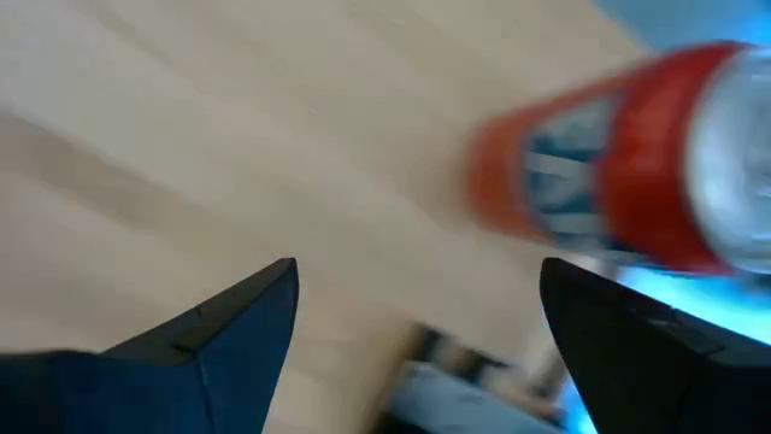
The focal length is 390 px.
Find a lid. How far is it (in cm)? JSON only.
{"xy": [729, 133], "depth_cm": 8.7}
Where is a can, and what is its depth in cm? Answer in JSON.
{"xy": [619, 172], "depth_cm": 9.8}
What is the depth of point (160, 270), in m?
0.314
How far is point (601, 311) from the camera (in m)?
0.082
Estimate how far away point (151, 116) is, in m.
0.173
